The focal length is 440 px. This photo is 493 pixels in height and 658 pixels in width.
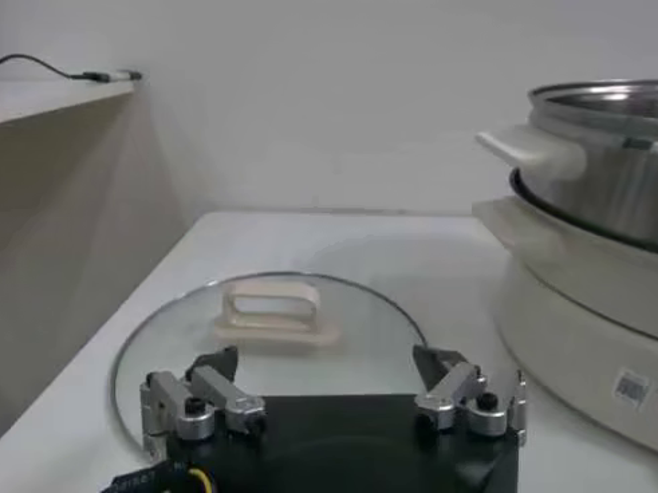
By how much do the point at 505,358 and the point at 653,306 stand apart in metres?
0.151

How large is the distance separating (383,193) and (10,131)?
2.052 ft

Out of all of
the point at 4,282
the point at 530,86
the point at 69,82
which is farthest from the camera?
the point at 4,282

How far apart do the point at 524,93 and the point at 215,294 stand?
502 millimetres

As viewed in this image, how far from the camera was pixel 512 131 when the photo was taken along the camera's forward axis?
33.6cm

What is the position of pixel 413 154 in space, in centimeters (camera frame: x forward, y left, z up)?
(67.8, -12.7, 13.9)

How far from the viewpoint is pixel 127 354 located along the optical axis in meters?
0.399

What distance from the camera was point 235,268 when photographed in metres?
0.554

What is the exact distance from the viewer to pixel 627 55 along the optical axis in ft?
1.967

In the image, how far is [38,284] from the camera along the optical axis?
0.827 m

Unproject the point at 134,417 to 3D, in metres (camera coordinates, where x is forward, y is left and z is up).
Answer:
(0.332, 0.152, -0.133)

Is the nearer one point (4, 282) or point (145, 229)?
point (145, 229)

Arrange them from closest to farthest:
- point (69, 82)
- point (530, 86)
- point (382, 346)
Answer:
point (382, 346) → point (69, 82) → point (530, 86)

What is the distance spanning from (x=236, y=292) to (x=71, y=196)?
0.538 meters

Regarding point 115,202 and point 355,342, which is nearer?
point 355,342

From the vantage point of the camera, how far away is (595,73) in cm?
61.1

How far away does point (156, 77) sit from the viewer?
65.3cm

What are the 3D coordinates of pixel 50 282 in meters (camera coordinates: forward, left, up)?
(0.823, 0.544, -0.069)

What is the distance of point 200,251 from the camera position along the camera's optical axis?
1.958ft

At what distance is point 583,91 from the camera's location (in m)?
0.428

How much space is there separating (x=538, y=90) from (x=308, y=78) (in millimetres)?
345

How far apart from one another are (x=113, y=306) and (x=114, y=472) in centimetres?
61.2
